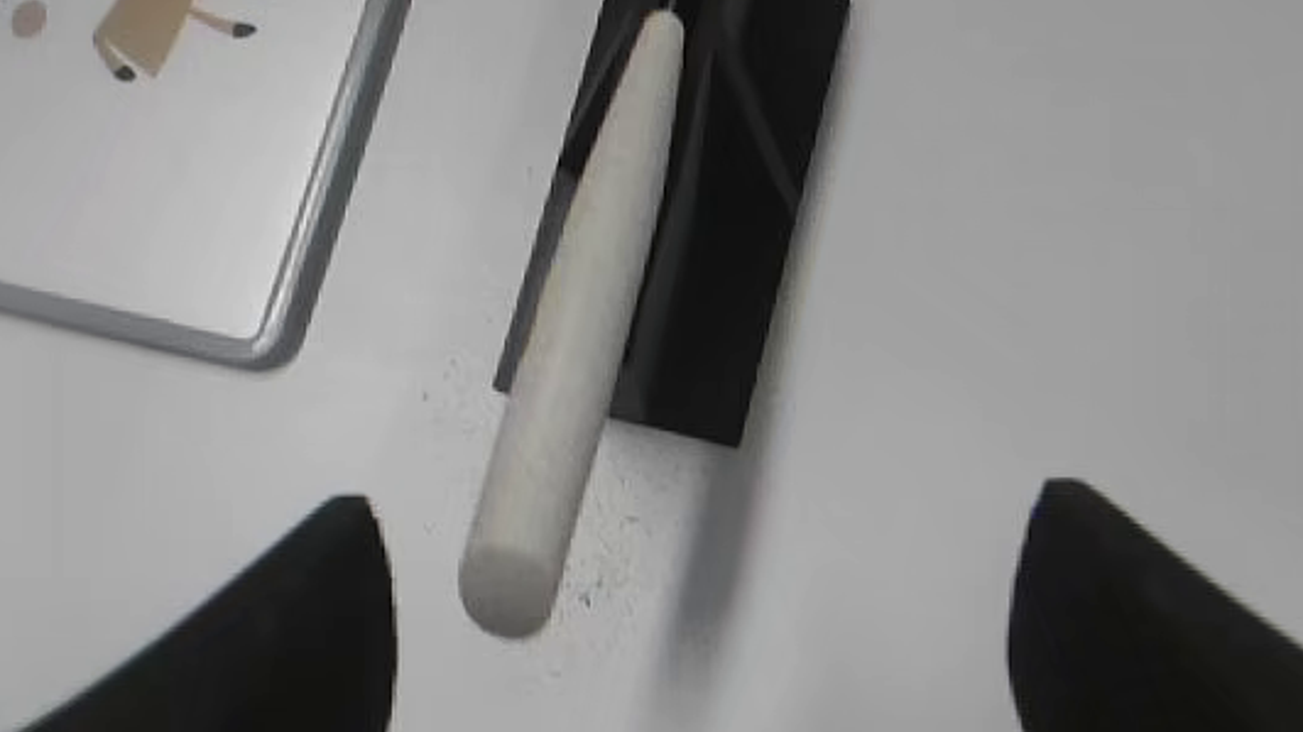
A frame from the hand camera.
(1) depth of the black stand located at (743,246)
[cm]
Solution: about 38.1 cm
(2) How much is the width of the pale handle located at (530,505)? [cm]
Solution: about 1.8 cm
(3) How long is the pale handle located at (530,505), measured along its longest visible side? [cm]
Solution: about 13.0 cm
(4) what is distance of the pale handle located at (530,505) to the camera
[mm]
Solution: about 220 mm
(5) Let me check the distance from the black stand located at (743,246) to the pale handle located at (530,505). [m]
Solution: about 0.176 m
